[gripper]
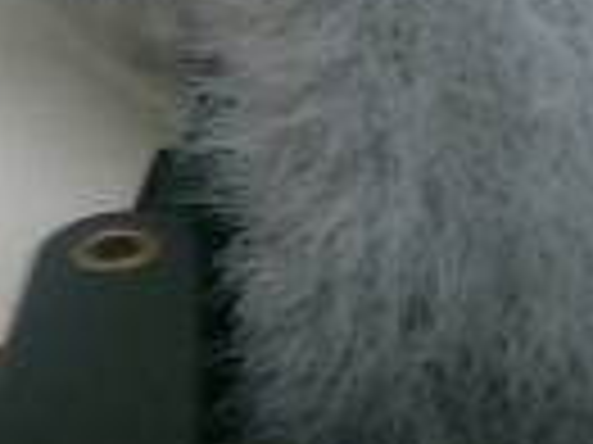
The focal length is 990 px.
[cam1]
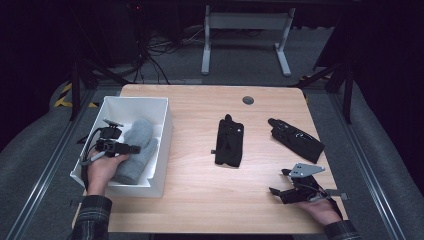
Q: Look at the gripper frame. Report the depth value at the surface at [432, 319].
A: about 75 millimeters
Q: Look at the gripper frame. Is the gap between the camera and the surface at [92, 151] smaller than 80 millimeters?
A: no
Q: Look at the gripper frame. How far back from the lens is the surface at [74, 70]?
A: about 133 millimeters
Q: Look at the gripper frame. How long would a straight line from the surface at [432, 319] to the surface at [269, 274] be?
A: about 13 millimeters
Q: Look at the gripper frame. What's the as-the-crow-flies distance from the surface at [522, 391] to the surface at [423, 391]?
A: about 8 millimeters
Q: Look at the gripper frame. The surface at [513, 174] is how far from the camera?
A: about 74 millimeters
